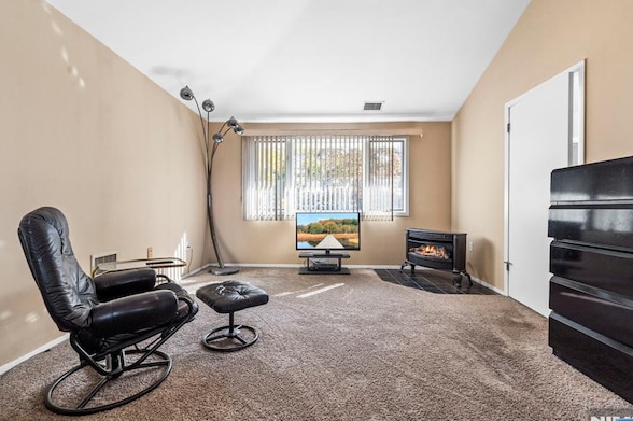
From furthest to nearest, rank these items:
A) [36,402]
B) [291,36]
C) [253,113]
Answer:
[253,113], [291,36], [36,402]

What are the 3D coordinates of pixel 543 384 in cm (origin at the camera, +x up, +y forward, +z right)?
(-98, 167, 127)

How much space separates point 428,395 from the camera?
1.56 m

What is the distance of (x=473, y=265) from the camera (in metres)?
4.00

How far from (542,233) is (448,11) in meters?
2.33

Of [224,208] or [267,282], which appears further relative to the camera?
[224,208]

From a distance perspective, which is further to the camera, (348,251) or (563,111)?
(348,251)

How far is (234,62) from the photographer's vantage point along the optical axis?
335 centimetres

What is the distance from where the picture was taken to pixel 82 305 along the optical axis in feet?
4.83

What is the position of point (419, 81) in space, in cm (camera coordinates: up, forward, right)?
(171, 385, 136)

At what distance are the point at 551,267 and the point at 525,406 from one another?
965mm

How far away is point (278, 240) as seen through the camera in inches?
187

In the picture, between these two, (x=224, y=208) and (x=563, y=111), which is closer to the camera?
(x=563, y=111)

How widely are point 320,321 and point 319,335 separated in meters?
0.28

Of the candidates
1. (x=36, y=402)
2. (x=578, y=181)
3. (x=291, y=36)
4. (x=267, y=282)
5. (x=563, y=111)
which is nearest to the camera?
(x=36, y=402)

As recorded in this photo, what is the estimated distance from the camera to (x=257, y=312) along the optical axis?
2747mm

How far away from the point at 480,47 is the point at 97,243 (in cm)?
444

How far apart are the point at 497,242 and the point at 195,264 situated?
407 centimetres

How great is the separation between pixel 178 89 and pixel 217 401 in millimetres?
3544

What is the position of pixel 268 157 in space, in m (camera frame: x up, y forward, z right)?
(0.86, 4.70, -0.78)

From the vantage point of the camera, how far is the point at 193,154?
4.26 meters

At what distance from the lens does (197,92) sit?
151 inches

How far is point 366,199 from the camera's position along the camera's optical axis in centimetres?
469
